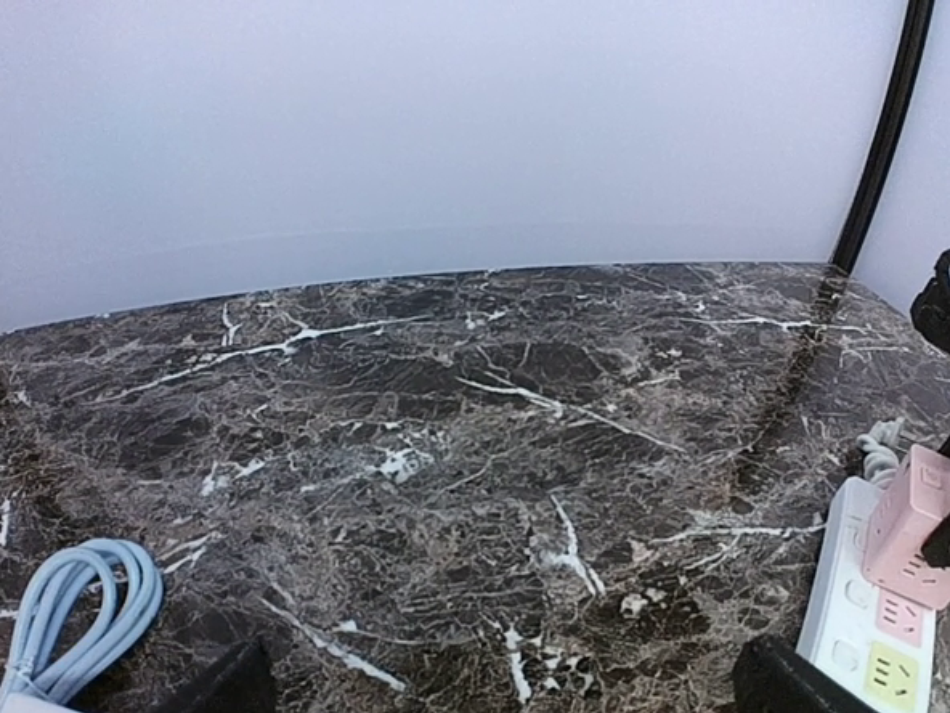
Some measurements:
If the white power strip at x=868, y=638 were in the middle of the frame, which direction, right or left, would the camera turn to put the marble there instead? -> left
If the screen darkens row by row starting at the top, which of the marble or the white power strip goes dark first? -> the marble
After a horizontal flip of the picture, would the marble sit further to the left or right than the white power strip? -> right
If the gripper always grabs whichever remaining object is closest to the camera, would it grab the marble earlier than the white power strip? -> no
